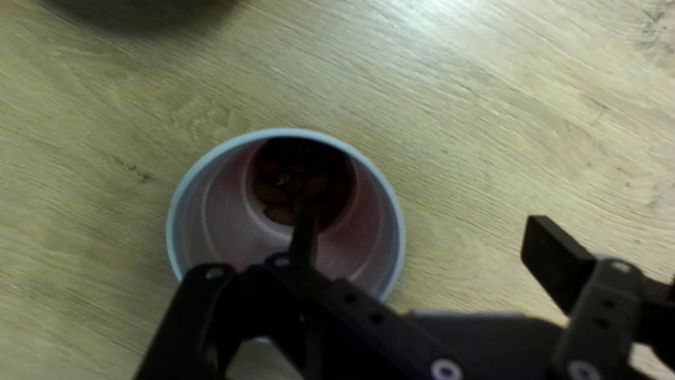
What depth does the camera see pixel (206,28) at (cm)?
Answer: Around 24.7 centimetres.
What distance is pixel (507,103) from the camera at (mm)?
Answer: The depth is 269 millimetres.
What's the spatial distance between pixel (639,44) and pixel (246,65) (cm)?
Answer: Around 26.3 centimetres, point to point.
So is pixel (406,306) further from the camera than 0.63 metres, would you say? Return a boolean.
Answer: false
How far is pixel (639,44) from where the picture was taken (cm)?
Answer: Somewhere near 26.0 centimetres.
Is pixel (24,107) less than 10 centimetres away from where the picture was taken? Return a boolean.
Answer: false
